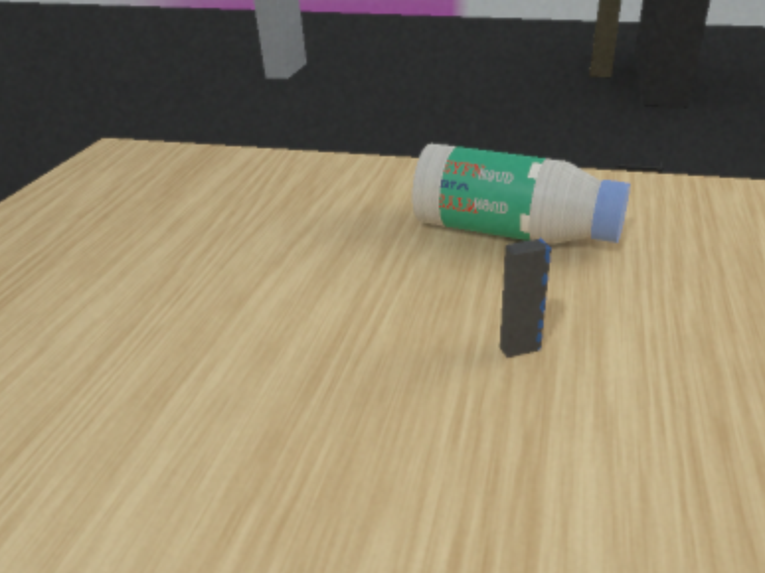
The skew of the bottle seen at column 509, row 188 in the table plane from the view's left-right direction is 25 degrees.
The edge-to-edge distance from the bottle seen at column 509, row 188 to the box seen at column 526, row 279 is 7 cm.
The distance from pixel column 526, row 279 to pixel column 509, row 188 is 9 cm.
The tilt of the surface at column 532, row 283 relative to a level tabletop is 90 degrees.
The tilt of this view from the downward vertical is 58 degrees.
